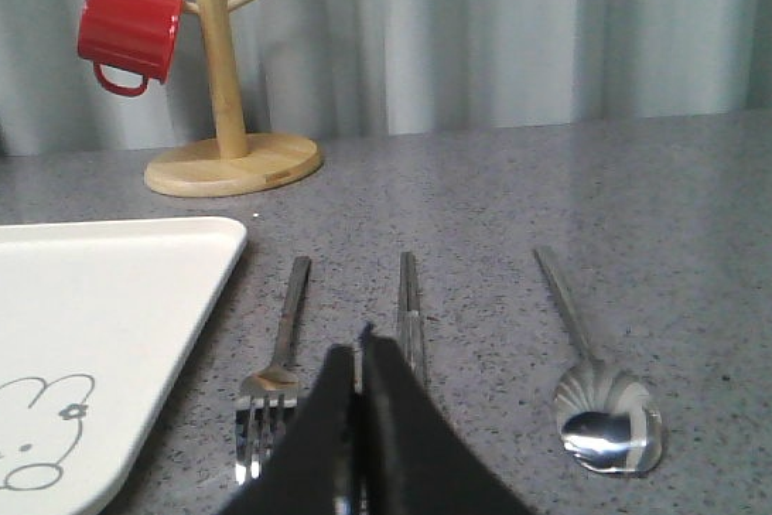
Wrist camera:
Prompt: In this wrist-cam shot, is the tray @ column 44, row 304 on the left or the right side of the fingers?
A. left
B. right
Response: A. left

Prompt: In this wrist-cam shot, is the spoon @ column 597, row 402 on the left or the right side of the fingers?
A. right
B. left
Response: A. right

Prompt: In this wrist-cam shot, is the fork @ column 279, row 354 on the left or the right side of the fingers?
A. right
B. left
Response: B. left

Prompt: Tell me whether the jaws would still fall short of the tray @ column 44, row 304 once pushed 10 centimetres along their axis.
A. No
B. Yes
Response: B. Yes

Prompt: What's the remaining forward stroke to the spoon @ column 597, row 402?
A. 21.1 centimetres
B. 12.8 centimetres
C. 7.7 centimetres
Response: B. 12.8 centimetres

Prompt: If the hand keeps moving straight where it points, how far until the fingertips are level with the fork @ column 279, row 354?
A. 17.7 centimetres
B. 10.6 centimetres
Response: A. 17.7 centimetres

